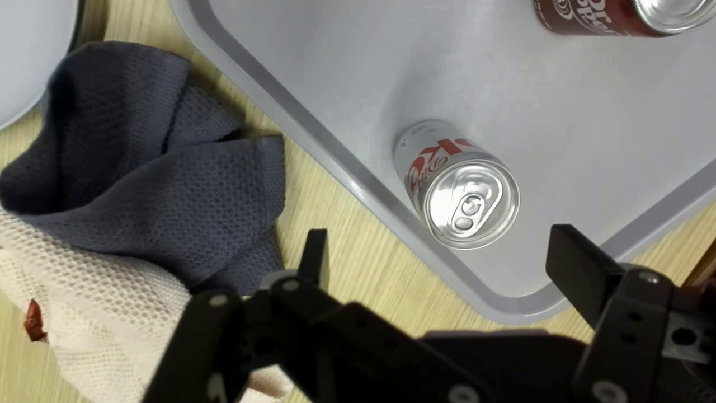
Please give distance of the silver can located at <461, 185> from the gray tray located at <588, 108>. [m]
about 0.17 m
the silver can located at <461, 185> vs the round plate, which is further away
the round plate
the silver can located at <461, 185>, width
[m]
about 0.05 m
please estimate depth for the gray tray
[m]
about 0.32 m
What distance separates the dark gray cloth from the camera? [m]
about 0.26 m
